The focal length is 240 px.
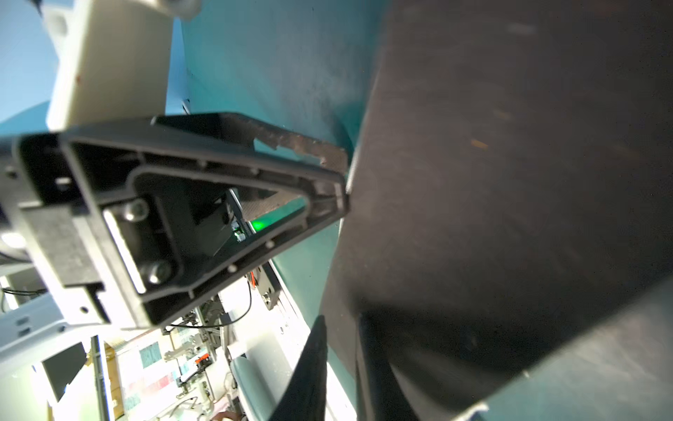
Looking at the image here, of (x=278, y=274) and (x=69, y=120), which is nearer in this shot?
(x=69, y=120)

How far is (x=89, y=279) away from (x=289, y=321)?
26.2 centimetres

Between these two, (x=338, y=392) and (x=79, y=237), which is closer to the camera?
(x=79, y=237)

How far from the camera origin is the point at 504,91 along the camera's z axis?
0.05m

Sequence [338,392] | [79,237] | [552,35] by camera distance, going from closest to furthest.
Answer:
[552,35] < [79,237] < [338,392]

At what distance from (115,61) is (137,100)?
0.02 m

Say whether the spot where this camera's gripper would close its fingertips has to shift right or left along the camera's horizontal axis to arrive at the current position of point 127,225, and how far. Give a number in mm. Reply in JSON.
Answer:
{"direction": "left", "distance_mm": 69}

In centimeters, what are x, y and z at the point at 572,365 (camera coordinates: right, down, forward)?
(8.5, 5.3, 8.4)

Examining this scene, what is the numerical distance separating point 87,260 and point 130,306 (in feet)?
0.06

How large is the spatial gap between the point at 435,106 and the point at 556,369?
10.3 cm

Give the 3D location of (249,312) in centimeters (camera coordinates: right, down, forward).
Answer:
(-17.2, 20.1, 47.3)

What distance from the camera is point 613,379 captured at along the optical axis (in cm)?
7.7

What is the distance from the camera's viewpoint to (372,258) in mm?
100

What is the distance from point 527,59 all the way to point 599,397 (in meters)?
0.11

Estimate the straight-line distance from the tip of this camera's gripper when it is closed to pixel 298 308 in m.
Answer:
0.20

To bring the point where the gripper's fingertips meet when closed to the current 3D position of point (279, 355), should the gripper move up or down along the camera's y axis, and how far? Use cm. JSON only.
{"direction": "down", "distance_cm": 18.2}

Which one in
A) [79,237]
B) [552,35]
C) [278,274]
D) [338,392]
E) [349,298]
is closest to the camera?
[552,35]

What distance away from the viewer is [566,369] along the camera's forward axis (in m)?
0.09

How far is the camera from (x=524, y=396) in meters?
0.10

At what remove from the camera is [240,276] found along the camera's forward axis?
92 millimetres

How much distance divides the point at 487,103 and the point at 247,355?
0.73 m

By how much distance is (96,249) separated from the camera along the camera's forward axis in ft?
0.25

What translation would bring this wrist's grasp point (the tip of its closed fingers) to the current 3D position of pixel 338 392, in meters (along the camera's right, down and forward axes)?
(0.004, 0.138, 0.158)

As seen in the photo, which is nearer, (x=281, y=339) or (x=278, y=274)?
(x=278, y=274)

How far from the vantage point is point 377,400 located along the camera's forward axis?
2.42 inches

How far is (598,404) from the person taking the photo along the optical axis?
8.2 centimetres

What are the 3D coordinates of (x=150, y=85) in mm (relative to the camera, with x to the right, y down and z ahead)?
(-88, -53, 112)
